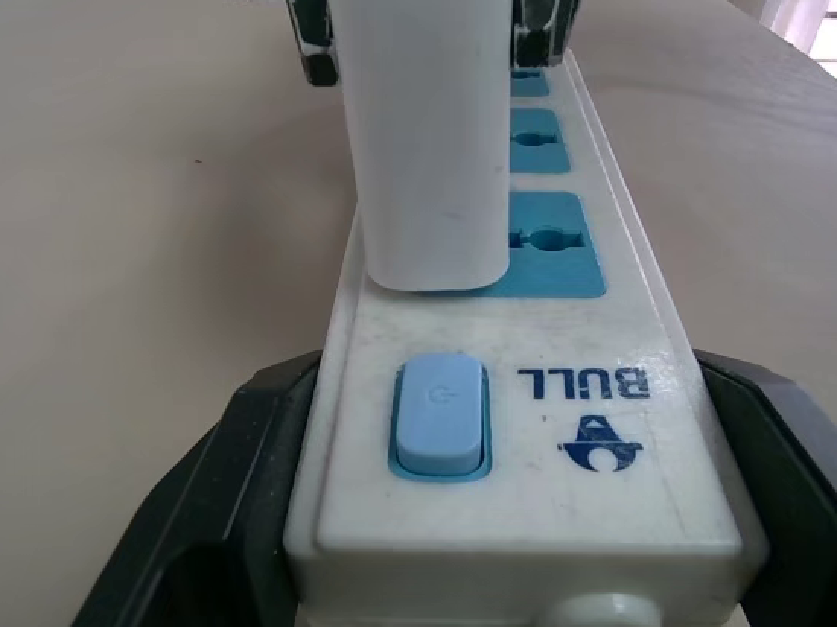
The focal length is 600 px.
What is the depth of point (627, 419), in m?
0.081
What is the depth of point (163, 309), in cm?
14.2
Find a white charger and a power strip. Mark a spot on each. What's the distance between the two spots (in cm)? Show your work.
White charger: pixel (419, 119), depth ~ 7.6 cm
Power strip: pixel (531, 461), depth ~ 7.6 cm
Gap in the image plane ~ 4.6 cm
Depth gap = 7.6 - 7.6 = 0.0 cm
Total distance = sqrt(gap in the image plane**2 + depth gap**2) = sqrt(4.6**2 + 0.0**2) = 4.6 cm
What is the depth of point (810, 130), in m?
0.226
